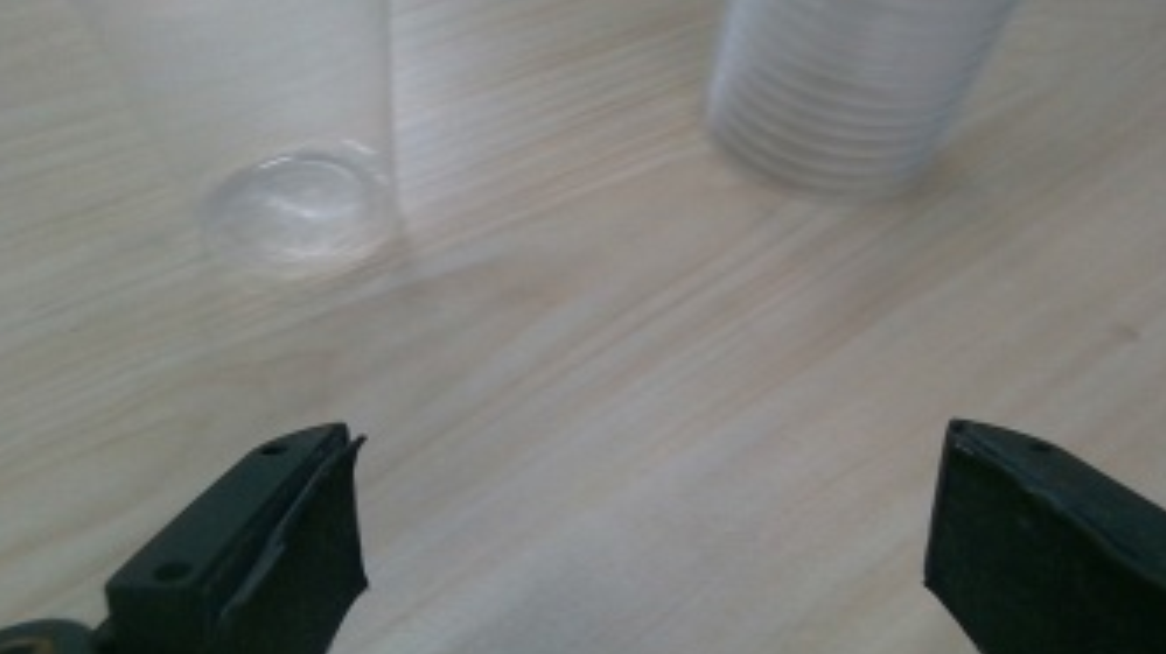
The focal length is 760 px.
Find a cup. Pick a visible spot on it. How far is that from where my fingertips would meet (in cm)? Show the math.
Where the fingertips would meet: pixel (636, 467), depth ≈ 11.4 cm
Cup: pixel (845, 71), depth ≈ 18.5 cm
Ahead = object depth − fingertip depth = 18.5 − 11.4 = 7.1 cm
Right of the fingertips ≈ 5.7 cm
Down from the fingertips ≈ -9.2 cm
Distance = √(ahead² + right² + down²) = √(7.1² + 5.7² + (-9.2)²) = 12.9 cm
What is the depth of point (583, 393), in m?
0.17
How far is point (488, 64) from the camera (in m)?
0.24
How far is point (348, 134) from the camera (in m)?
0.17
